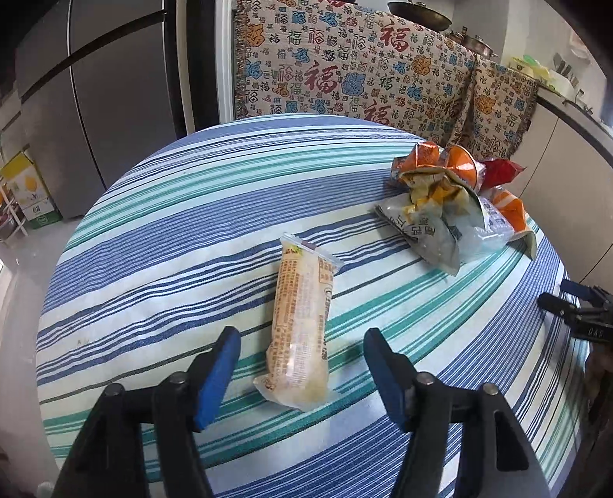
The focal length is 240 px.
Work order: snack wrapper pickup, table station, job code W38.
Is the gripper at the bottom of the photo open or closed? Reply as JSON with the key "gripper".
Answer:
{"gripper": "open"}
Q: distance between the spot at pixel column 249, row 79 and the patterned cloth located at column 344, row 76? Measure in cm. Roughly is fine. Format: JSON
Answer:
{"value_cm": 33}
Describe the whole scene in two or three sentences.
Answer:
A round table with a blue, green and white striped top stands in what looks like a kitchen, with a long wrapped snack near its middle and a pile of shiny crumpled wrappers towards the back right. Black jaws reach in from the bottom edge, and part of another black gripper shows at the right. Behind the table are grey cabinet or appliance doors, a patterned cloth with red characters, and a counter with some pans.
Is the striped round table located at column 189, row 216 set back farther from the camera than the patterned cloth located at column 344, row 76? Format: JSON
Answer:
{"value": false}
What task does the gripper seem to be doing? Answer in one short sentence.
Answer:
It seems to be picking up a wrapped snack from the table.
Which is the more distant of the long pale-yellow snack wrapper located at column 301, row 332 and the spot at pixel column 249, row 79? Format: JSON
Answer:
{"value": "spot at pixel column 249, row 79"}
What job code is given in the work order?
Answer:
W38
